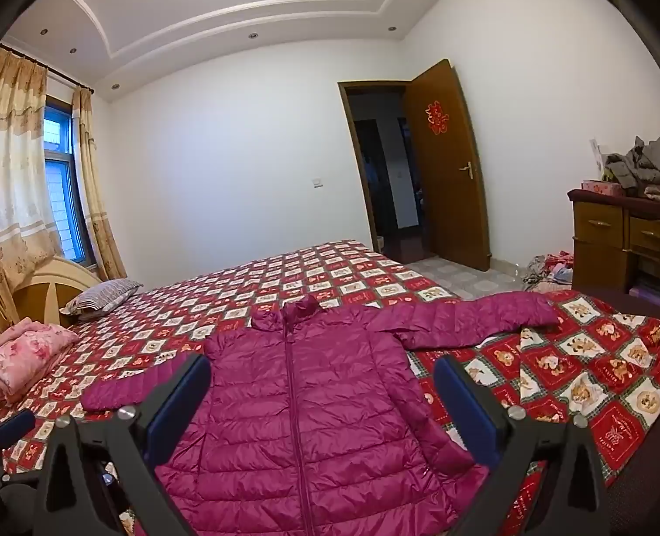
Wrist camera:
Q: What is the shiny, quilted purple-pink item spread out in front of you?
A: A puffer jacket
Q: Could you estimate how far the spot at x=442, y=198 is from the camera in feet?
A: 8.0
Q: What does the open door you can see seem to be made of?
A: The door seems to be made of wood.
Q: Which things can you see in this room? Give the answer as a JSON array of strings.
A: ["puffer jacket", "bed", "patterned bedspread", "striped pillow", "curtains", "window", "door", "light switch", "desk with drawers", "pile of clothes"]
Q: Does the magenta puffer jacket seen at x=311, y=396 appear closer to the camera than the red patterned bedspread seen at x=328, y=273 in this picture?
A: Yes
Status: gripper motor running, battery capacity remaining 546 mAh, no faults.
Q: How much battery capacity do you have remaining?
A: I have 546 mAh of battery capacity remaining.
